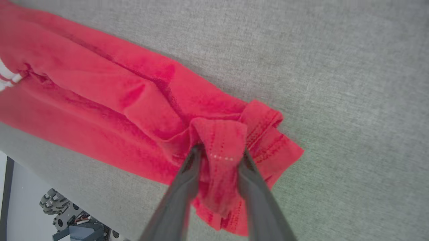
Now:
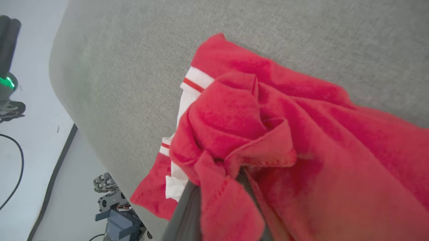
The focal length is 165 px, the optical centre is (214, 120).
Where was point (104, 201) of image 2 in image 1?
[59, 220]
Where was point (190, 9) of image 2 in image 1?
out of view
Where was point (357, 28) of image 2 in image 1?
out of view
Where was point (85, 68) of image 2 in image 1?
out of view
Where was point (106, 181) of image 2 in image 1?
[53, 198]
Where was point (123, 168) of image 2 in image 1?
[33, 155]
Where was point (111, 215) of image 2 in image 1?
[71, 232]
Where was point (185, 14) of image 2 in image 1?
out of view
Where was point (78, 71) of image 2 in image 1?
out of view
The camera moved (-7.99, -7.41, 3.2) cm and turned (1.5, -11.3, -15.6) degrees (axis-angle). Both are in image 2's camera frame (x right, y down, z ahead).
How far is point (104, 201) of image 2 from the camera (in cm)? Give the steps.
Match in image 1: (59, 220)
Lens distortion: too large to triangulate
Depth: about 53.8 cm
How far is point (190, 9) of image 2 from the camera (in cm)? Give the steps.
Match in image 1: out of view, so can't triangulate
Depth: about 17.1 cm
